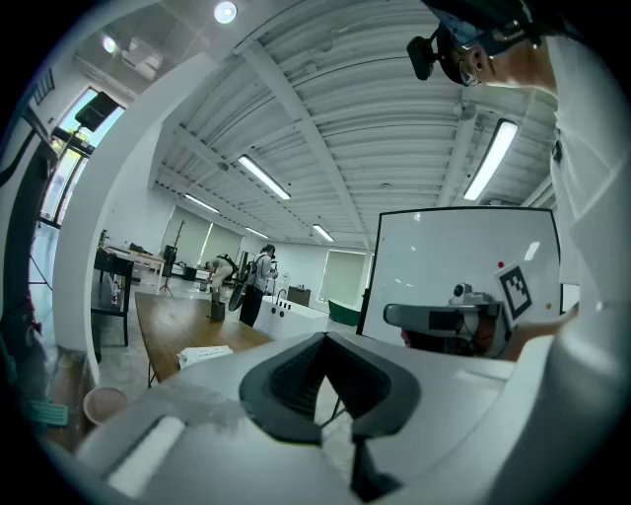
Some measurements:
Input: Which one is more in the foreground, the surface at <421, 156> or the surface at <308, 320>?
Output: Going with the surface at <421, 156>.
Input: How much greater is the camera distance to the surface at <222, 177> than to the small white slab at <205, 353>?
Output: 8.3 ft, approximately.
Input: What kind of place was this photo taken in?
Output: A large indoor workshop or lab
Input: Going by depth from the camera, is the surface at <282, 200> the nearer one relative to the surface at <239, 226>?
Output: yes
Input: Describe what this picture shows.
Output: A fisheye view of a bright, open room with a wooden table, a whiteboard, a black gripper in the foreground, a person close by at the upper right and people in the background.
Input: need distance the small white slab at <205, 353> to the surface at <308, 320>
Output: It comes to 6.6 ft.
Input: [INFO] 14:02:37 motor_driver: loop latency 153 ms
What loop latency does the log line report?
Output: The log line reports a loop latency of 153 ms.
